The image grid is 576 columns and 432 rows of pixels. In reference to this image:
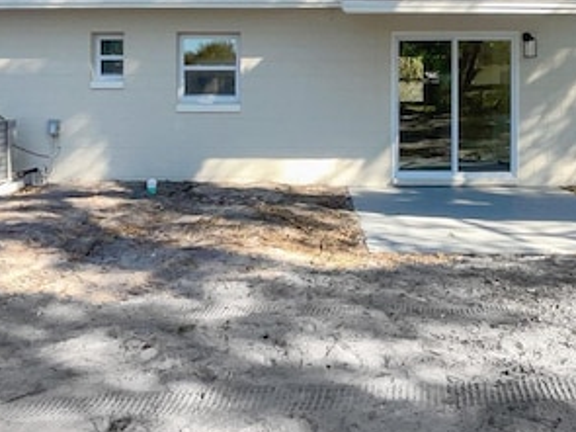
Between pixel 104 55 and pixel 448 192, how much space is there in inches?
220

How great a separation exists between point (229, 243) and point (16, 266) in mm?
1880

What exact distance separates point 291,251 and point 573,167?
21.3 feet

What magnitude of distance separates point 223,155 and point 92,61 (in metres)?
2.41

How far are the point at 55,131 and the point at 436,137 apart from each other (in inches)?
226

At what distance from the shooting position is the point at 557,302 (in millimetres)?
5233

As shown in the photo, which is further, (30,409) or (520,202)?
(520,202)

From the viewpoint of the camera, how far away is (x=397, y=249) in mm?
7167

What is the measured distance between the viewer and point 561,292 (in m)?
5.50

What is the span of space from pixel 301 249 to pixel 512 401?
375cm

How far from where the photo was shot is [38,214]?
8797 mm

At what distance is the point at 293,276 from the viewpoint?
607cm

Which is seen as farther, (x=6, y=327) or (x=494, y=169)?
(x=494, y=169)

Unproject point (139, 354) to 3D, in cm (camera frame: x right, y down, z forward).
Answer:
(-81, 76, 438)

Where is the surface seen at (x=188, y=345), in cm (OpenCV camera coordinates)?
(-56, 73, 451)

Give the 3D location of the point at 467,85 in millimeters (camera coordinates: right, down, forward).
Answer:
(2745, -1995, 11752)

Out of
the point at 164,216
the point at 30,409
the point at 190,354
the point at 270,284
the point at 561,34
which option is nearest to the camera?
the point at 30,409

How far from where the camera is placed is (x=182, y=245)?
24.1 feet

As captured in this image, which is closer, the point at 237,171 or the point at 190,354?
the point at 190,354

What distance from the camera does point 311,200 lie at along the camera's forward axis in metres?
10.3

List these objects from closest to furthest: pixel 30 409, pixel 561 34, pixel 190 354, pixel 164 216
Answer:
pixel 30 409
pixel 190 354
pixel 164 216
pixel 561 34

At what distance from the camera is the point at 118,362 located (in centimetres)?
427

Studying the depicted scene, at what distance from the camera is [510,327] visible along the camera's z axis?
15.4 feet
